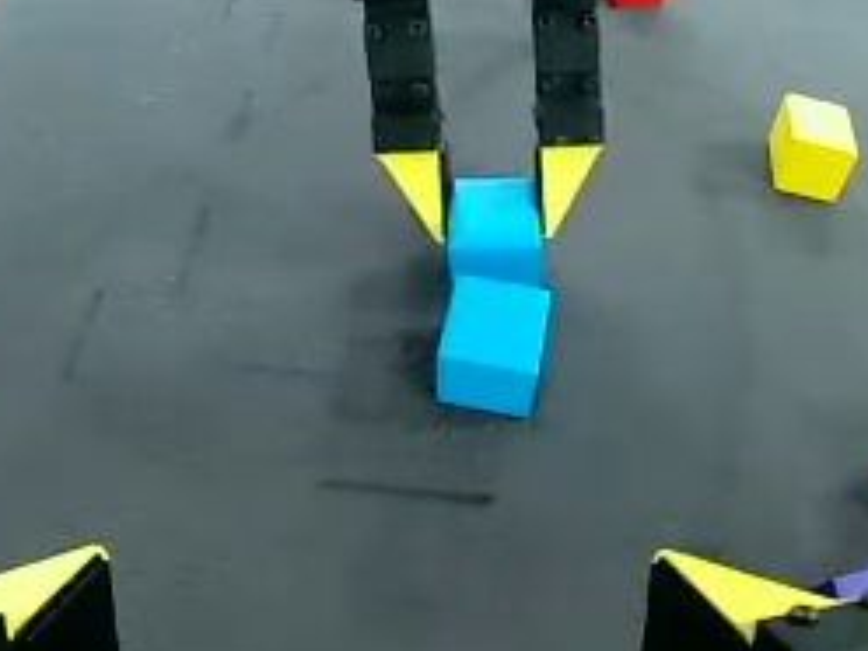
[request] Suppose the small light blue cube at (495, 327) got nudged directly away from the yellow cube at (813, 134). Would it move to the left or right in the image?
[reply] left
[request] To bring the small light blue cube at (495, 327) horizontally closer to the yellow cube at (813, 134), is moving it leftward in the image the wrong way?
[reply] yes
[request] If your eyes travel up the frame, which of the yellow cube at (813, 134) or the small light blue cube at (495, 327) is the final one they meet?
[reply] the yellow cube
